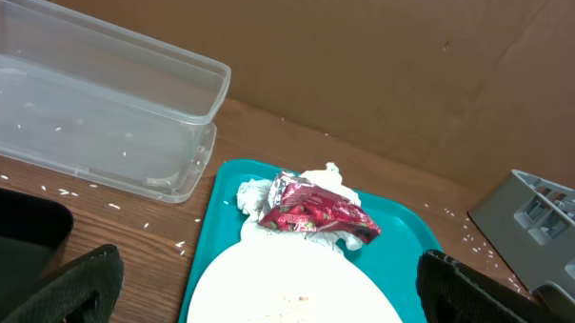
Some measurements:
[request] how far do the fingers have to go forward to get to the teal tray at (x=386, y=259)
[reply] 7.9 inches
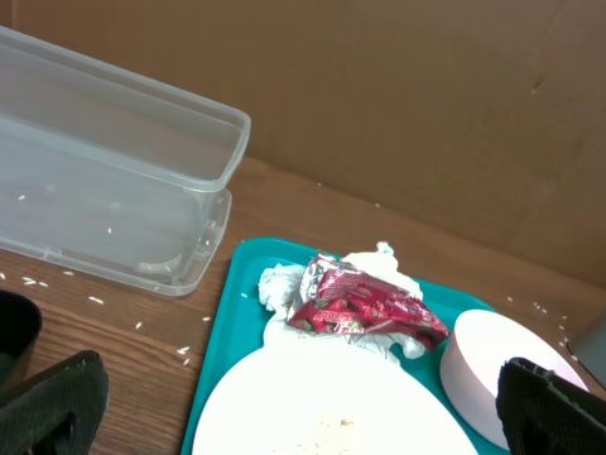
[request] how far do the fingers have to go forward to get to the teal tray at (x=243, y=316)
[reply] 7.7 inches
